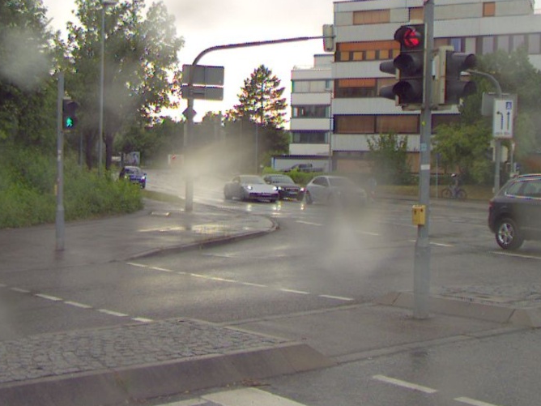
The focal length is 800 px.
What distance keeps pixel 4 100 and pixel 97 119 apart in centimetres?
2155

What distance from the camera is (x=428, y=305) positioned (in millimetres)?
9346

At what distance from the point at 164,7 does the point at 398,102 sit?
136ft

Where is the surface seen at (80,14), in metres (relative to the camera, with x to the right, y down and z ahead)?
(-11.92, -11.40, 48.70)

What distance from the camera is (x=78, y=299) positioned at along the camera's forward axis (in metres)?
9.02

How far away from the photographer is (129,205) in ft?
84.7

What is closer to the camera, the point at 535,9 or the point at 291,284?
the point at 291,284

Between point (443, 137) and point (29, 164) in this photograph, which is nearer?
point (29, 164)

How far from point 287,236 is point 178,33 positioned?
106ft

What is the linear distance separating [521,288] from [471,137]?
171 feet

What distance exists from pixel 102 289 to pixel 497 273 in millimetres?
5237

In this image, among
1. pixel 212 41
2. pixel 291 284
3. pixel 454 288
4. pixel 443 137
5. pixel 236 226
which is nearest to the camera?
pixel 454 288

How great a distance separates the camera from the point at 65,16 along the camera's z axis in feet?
184

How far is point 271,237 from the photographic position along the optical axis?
18286 millimetres

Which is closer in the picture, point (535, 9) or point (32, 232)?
point (32, 232)

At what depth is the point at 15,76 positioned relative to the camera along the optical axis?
25.5 m

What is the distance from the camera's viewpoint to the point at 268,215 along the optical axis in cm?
2535

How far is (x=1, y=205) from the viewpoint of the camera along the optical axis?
18.0 metres

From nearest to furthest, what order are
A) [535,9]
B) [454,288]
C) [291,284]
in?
1. [454,288]
2. [291,284]
3. [535,9]

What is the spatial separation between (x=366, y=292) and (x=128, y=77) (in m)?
36.4

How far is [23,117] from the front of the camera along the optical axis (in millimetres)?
26858

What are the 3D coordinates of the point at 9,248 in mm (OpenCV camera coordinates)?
(-4661, 799, 13758)

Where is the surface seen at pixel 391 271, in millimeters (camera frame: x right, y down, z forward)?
(1830, 1013, 13121)
